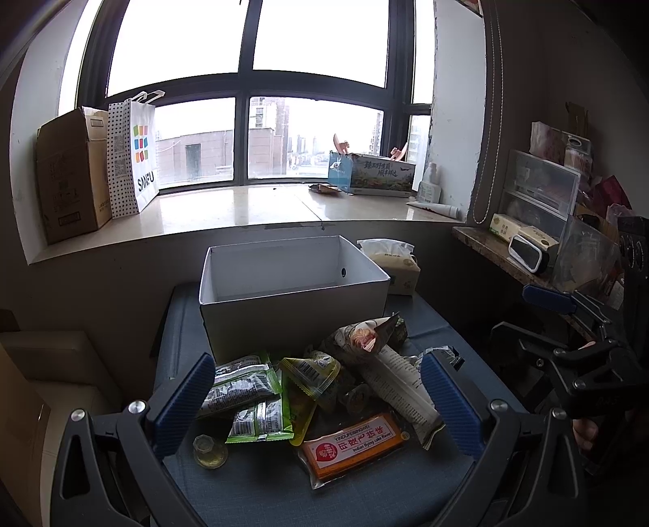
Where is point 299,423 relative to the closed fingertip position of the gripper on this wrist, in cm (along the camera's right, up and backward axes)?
(-2.5, -14.6, -15.0)

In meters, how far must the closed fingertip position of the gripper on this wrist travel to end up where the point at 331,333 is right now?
0.28

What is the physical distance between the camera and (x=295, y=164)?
106.4cm

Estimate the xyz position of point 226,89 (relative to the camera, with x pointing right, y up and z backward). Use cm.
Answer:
(-38.6, 79.0, -74.9)

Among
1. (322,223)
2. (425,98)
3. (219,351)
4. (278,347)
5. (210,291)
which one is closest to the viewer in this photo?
(219,351)

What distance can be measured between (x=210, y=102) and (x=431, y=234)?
102.4 cm

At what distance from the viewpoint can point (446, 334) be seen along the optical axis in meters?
0.47

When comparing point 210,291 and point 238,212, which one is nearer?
point 210,291

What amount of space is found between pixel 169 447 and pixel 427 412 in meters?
0.30

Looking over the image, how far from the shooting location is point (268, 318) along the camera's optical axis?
34.1 centimetres

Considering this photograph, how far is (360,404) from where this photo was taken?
12.45 inches

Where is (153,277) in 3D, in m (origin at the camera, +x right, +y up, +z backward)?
(-0.417, 0.008, -0.523)

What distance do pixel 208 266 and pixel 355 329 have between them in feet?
0.94

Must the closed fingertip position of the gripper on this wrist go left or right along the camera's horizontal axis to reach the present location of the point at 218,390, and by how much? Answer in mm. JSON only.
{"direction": "left", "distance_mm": 125}

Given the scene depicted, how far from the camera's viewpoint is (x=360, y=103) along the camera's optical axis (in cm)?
94.9

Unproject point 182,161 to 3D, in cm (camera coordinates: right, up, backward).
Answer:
(-60.1, 52.4, -88.0)

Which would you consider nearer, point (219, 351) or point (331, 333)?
point (219, 351)

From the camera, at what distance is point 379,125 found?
1.07 meters

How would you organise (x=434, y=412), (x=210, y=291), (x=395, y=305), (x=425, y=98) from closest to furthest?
1. (x=434, y=412)
2. (x=210, y=291)
3. (x=395, y=305)
4. (x=425, y=98)

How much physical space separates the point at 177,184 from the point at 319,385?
3.469 feet

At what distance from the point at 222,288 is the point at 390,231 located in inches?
18.61

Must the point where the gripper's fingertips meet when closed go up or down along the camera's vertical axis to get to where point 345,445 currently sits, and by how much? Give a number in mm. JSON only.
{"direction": "down", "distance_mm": 168}

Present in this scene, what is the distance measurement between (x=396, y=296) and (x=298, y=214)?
12.77 inches

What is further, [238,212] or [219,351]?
[238,212]

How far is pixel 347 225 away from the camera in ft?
2.09

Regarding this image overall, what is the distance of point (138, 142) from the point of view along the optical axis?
1.922 feet

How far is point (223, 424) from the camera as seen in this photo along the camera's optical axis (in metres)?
0.28
